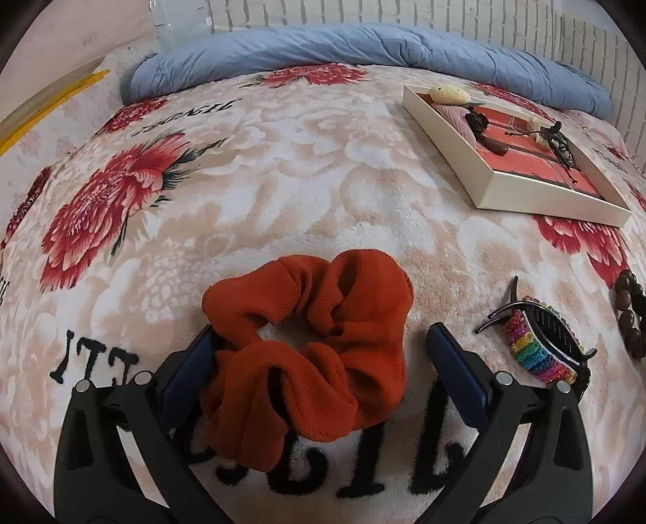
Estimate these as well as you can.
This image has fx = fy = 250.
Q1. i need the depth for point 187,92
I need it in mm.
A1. 525 mm

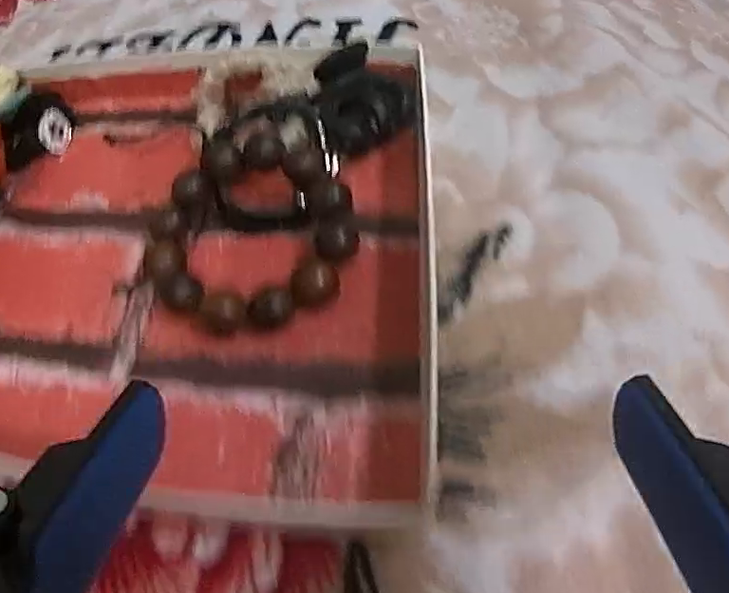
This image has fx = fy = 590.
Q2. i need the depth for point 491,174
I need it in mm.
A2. 274 mm

